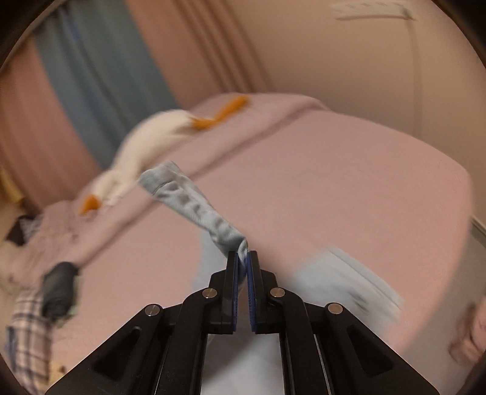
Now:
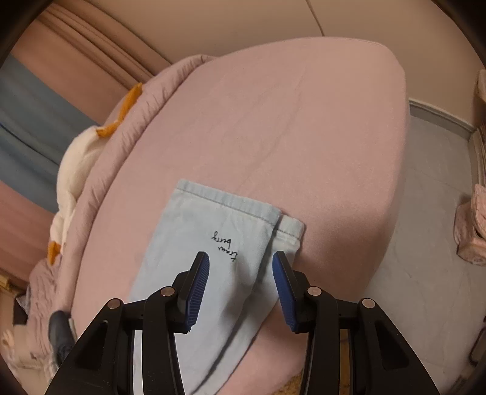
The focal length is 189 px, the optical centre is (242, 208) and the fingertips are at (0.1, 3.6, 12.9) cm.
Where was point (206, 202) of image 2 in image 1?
[347, 268]
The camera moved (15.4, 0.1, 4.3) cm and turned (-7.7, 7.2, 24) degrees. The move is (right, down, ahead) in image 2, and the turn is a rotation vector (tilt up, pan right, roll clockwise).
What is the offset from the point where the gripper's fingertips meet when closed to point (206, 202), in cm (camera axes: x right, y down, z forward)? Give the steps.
Match in image 1: (347, 268)
Lens distortion: too large to triangulate
Depth: about 20.6 cm
Right of the camera = (x - centre x) * depth / focal length = (206 - 242) * 20.6 / 189 = -3.9 cm
Down from the camera = (y - centre y) * depth / focal length = (202 - 208) * 20.6 / 189 = -0.7 cm
Offset = (right, down, depth) - fingertips = (-3.9, -0.7, 20.6) - (0.1, 3.6, 12.9) = (-4.0, -4.3, 7.7) cm
Is that point where the fingertips would close? no
